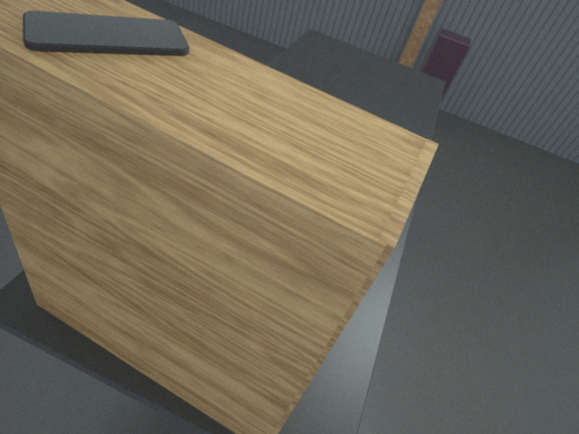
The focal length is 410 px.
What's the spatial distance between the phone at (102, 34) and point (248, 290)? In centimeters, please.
30.7 centimetres
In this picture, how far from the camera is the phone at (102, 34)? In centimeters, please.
43.0 centimetres
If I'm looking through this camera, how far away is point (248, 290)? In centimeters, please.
43.3 centimetres
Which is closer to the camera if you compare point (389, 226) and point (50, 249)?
Point (389, 226)
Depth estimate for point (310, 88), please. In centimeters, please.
46.8 centimetres
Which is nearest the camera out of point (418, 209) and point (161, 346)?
Point (161, 346)
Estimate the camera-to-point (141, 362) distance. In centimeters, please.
69.5 centimetres
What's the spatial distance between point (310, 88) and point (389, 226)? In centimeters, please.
21.1 centimetres
